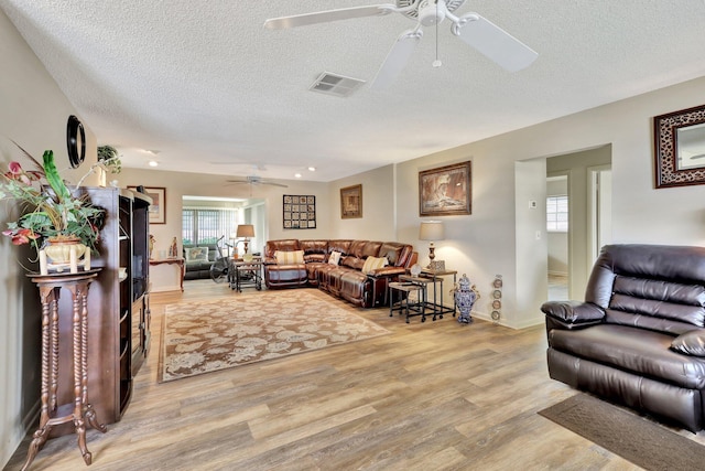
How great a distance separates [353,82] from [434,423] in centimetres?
258

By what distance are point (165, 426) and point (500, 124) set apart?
4.21m

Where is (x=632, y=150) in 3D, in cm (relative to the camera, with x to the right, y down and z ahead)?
(256, -78, 298)

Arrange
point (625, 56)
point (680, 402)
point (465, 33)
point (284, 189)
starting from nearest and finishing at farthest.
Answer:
point (465, 33)
point (680, 402)
point (625, 56)
point (284, 189)

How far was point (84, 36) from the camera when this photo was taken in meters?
2.02

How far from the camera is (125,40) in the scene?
80.7 inches

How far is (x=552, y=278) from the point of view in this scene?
7.74 meters

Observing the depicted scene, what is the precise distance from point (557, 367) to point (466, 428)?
1.07 metres

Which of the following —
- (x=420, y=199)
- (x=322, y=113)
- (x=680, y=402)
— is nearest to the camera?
(x=680, y=402)

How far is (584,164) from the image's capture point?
463 cm

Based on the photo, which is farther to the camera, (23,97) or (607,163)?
(607,163)

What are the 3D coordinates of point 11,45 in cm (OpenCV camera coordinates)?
(-199, -110, 190)

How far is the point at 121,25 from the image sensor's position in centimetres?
191

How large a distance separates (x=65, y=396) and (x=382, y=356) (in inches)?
92.8

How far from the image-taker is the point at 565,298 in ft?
18.5

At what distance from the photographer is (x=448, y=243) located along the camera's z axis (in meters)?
4.97

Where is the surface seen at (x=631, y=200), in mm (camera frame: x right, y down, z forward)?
(2565, -324, 2994)

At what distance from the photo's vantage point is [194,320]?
4434 millimetres

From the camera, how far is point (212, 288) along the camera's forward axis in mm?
7016

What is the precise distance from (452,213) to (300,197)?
447 centimetres

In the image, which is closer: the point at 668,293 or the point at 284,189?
the point at 668,293

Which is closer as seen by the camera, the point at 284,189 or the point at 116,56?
the point at 116,56

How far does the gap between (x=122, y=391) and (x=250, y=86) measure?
8.34 ft
